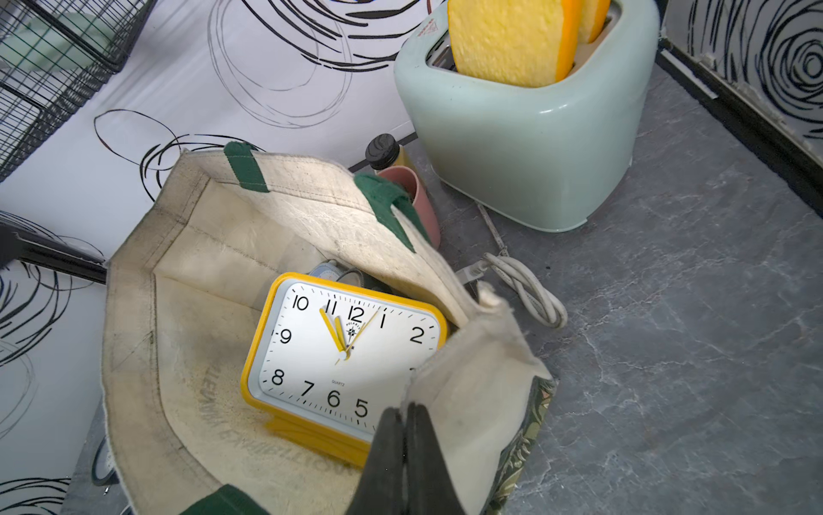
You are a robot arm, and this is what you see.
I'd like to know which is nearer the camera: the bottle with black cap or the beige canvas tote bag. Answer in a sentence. The closer one is the beige canvas tote bag.
